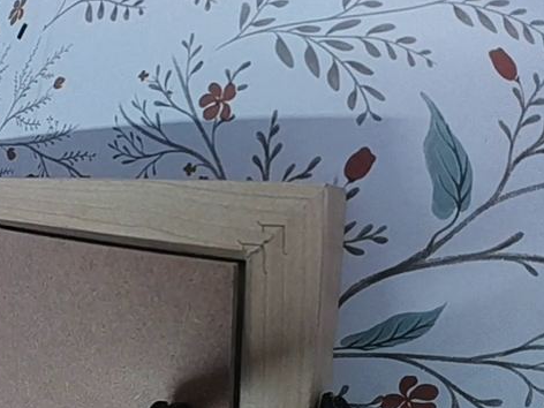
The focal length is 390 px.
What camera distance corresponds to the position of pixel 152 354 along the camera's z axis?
9.9cm

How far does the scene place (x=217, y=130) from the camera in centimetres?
11.8

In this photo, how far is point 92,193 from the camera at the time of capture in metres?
0.102

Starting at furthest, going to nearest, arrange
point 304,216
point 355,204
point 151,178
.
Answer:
1. point 151,178
2. point 355,204
3. point 304,216

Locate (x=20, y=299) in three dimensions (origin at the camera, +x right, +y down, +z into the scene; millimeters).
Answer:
(-89, 33, 116)

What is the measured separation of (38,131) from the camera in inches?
5.84

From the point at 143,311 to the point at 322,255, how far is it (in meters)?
0.051

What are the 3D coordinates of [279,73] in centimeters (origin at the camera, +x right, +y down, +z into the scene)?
(0.3, -3.9, 11.2)

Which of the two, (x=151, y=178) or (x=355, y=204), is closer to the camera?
(x=355, y=204)

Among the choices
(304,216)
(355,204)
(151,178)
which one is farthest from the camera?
(151,178)

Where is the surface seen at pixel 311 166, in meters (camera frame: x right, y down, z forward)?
(0.011, -0.010, 0.109)

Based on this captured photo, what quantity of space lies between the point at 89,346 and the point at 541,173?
0.454ft

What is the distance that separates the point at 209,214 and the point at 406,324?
6.0 centimetres

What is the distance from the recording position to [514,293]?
8.9 cm

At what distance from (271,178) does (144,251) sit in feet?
0.135

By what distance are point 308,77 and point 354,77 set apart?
13 millimetres

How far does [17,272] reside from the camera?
0.116m

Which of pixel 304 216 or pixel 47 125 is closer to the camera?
pixel 304 216

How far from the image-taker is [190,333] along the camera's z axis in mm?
95

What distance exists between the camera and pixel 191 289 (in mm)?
94

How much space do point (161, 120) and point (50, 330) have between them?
3.16 inches

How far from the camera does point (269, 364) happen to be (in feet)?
0.285

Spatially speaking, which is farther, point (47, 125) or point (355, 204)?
point (47, 125)
